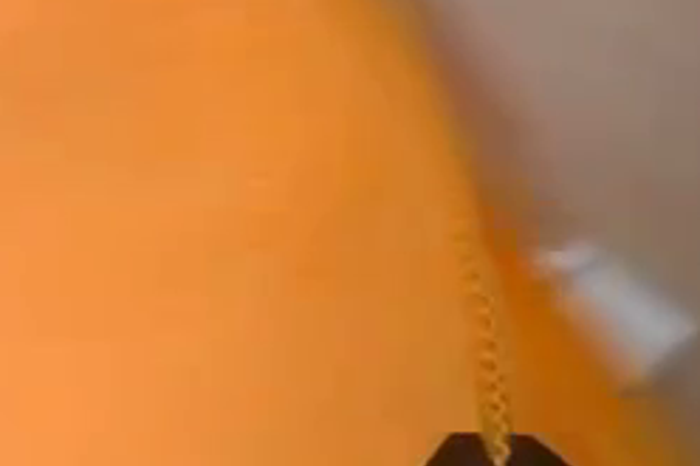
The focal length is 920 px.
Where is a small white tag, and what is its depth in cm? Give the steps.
Pixel: (611, 309)
Edges: (543, 249), (673, 358)
Size in pixels = √((673 − 543)² + (358 − 249)²) = 170 px
Actual size ≈ 2.3 cm
Depth = focal length × actual size ÷ size in pixels = 920 × 2.3 ÷ 170 = 12.4 cm
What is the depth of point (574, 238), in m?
0.123
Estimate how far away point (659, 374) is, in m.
0.122
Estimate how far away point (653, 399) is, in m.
0.123
